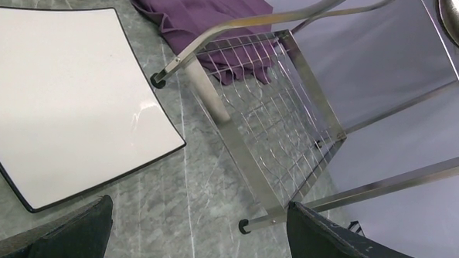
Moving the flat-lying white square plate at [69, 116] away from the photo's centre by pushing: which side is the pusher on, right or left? Right.
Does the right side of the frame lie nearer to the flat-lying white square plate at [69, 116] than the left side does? No.
